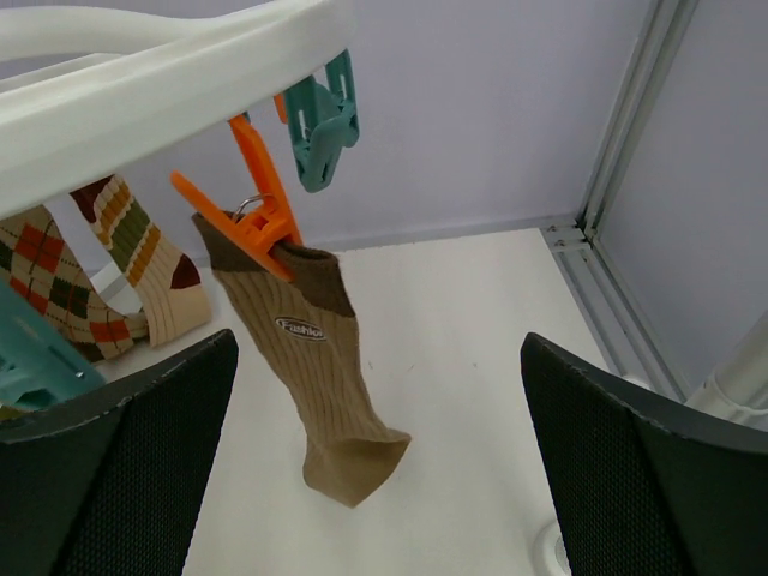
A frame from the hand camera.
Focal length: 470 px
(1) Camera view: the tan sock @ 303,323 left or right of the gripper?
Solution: left
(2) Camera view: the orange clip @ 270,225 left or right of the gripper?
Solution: left
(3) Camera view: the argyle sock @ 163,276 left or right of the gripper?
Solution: left
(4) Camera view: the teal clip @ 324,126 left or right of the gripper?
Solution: left
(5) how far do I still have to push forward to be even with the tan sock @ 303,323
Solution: 3.5 centimetres
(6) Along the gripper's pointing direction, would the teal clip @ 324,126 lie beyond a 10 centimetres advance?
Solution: no
